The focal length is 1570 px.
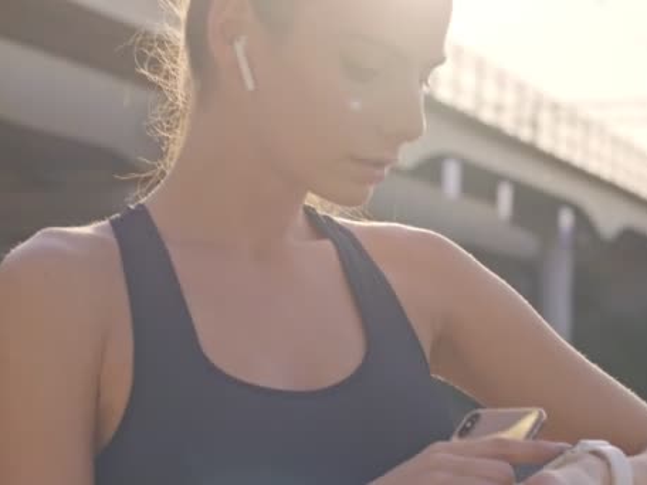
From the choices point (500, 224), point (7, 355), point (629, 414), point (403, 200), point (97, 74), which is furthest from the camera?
point (500, 224)

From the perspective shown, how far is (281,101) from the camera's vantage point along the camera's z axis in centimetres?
207

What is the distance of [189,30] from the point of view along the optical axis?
2.21 meters

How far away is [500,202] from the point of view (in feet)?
189

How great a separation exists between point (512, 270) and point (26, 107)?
3530cm

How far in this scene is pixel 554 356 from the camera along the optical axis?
2349mm

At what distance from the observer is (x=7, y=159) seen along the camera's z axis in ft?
117

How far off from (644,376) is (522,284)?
9.81 m

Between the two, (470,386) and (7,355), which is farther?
(470,386)

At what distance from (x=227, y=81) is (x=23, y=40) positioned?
2418cm

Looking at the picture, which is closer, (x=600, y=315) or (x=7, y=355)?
(x=7, y=355)

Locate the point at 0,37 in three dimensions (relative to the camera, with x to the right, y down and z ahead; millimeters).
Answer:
(-5225, -3318, 25445)

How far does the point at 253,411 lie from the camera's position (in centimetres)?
198

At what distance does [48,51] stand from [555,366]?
25.0 m

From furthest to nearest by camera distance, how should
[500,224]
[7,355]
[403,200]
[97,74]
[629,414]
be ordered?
[500,224], [403,200], [97,74], [629,414], [7,355]

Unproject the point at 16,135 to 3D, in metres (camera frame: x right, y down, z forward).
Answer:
(-6.08, -2.12, 31.10)

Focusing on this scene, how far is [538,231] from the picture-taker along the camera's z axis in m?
54.2

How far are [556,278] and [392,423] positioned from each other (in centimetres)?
5179

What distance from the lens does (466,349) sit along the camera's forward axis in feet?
7.78

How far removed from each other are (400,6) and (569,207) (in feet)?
164

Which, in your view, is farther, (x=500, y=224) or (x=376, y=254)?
(x=500, y=224)

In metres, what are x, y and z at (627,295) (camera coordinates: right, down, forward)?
(11.89, 2.08, 61.55)

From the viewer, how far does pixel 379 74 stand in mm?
2045
